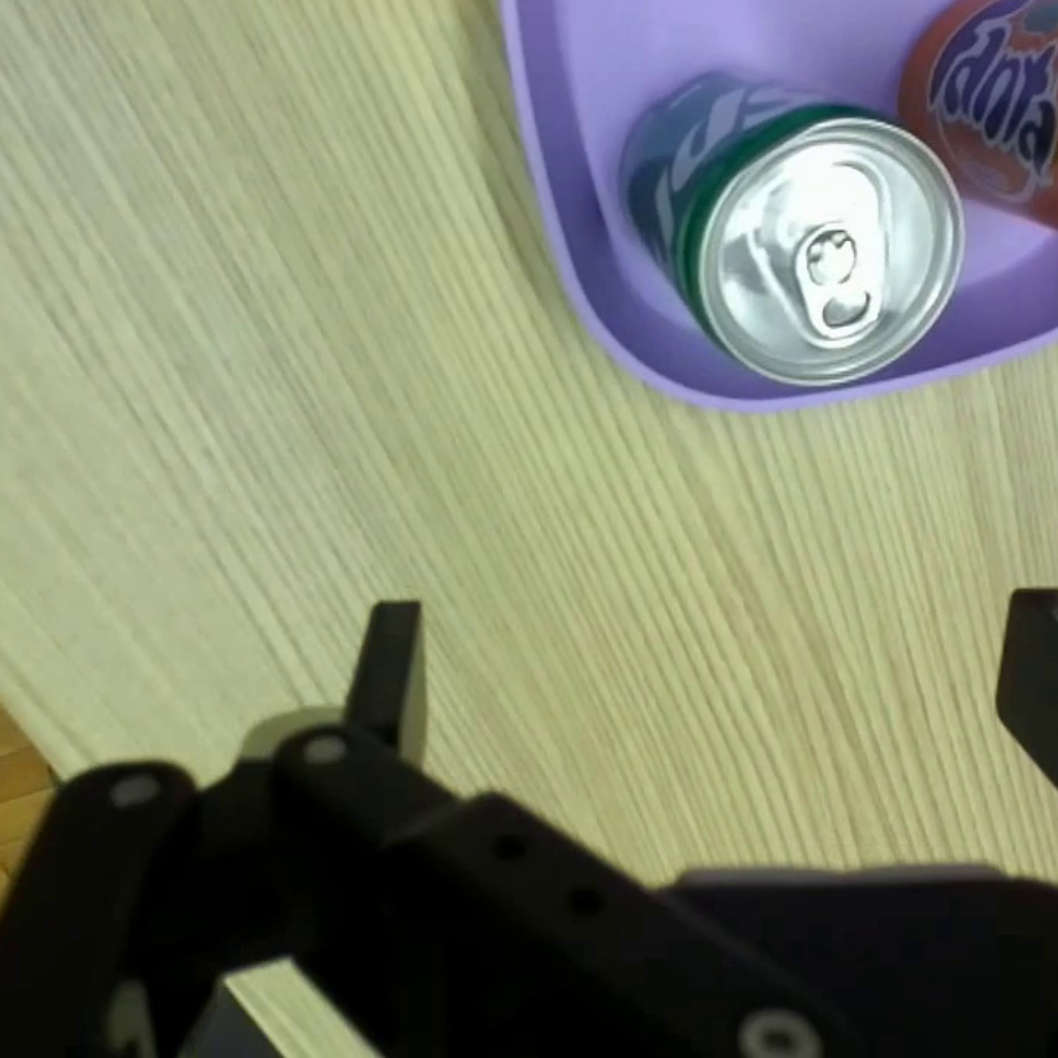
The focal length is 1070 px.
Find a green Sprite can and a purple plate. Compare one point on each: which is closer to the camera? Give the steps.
Green Sprite can: at (792, 203), depth ≈ 21.2 cm
Purple plate: at (603, 53), depth ≈ 29.6 cm
Compare the depths: 21.2 < 29.6
Closer to the camera: green Sprite can
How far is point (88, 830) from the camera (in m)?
0.099
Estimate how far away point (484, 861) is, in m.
0.087
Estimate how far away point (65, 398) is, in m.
0.331
